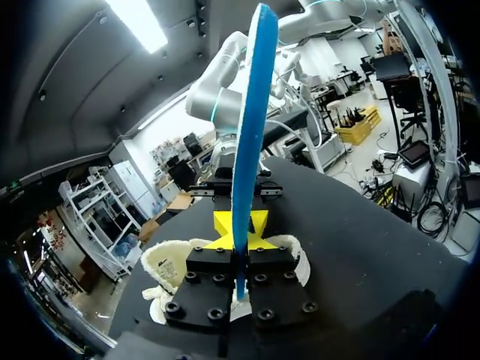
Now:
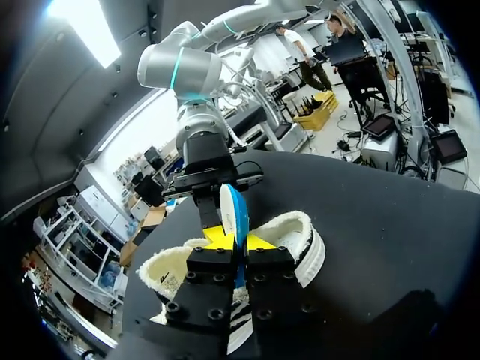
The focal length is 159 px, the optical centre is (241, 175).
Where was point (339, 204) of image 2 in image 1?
[336, 237]
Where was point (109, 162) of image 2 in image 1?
[147, 141]
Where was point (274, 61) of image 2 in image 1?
[322, 65]
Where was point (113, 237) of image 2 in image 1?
[138, 212]
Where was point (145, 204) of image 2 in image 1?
[176, 186]
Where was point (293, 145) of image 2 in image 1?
[329, 156]
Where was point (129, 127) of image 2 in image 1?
[172, 111]
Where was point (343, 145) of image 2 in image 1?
[377, 164]
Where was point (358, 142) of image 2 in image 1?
[392, 164]
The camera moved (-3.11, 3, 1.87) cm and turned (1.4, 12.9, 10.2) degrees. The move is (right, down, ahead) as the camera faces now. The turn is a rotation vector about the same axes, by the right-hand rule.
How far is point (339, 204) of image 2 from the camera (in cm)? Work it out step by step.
Match in image 1: (336, 237)
Lens distortion: too large to triangulate
Depth ~ 18.4 cm
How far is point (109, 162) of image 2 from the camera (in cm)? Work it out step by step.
Match in image 1: (147, 141)
Lens distortion: too large to triangulate
Depth ~ 348.5 cm
